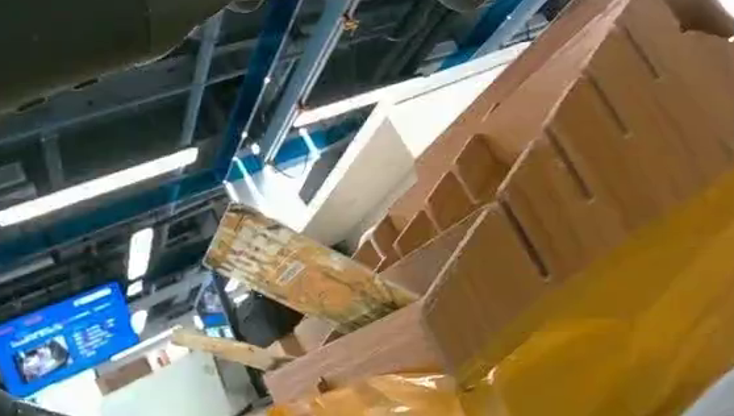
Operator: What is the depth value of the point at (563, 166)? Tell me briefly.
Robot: About 13.9 cm from the camera.
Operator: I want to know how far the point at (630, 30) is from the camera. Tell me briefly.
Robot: Approximately 16.1 cm.
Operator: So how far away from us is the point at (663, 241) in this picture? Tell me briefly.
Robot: Depth: 14.4 cm.
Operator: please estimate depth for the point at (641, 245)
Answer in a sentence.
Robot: That's 14.2 cm.
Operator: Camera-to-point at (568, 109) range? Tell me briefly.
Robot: Roughly 14.5 cm.
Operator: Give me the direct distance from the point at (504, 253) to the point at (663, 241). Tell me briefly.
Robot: Roughly 4.7 cm.
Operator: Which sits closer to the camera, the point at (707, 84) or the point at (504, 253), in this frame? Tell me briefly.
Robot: Should be the point at (504, 253).
